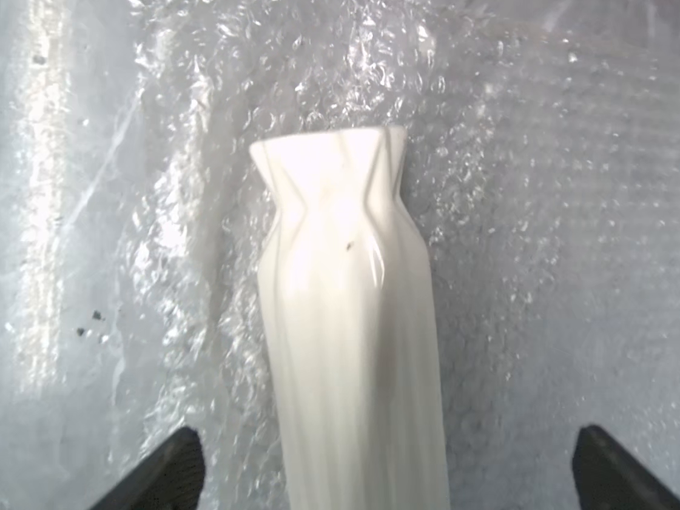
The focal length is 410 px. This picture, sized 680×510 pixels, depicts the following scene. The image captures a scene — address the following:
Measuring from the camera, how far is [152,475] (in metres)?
0.08

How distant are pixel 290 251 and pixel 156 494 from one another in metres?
0.06

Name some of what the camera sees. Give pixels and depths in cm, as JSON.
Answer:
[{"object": "vase", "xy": [357, 335], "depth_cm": 12.5}, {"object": "bubble wrap", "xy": [597, 241], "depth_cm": 21.6}]

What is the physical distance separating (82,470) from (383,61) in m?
0.19

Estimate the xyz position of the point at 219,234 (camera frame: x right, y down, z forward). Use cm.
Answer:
(-4.7, -0.8, 16.7)

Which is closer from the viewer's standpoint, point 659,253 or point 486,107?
point 486,107

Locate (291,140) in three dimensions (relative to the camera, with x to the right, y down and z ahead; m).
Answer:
(-0.014, -0.032, 0.121)

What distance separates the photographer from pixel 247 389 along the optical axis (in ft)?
0.60

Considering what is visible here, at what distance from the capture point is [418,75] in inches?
6.86

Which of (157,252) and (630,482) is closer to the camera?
(630,482)

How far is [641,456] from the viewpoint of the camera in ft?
0.84

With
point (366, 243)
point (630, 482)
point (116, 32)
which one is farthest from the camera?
point (116, 32)

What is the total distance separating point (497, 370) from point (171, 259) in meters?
0.17

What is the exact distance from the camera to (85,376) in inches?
6.52

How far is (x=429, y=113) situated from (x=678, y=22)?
168 mm

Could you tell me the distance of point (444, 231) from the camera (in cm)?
19.1

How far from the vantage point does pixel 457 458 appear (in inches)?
8.63

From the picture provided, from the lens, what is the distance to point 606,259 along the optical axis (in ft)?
0.72
